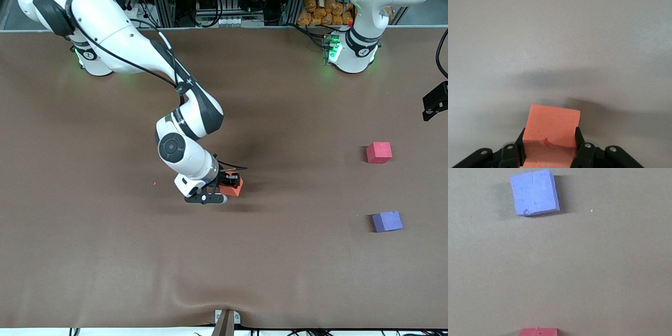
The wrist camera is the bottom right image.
**Question:** What gripper opening do I need for the purple block @ 535,194? Reply in plain English.
**Answer:** To grasp the purple block @ 535,194, the gripper must open about 7 cm.

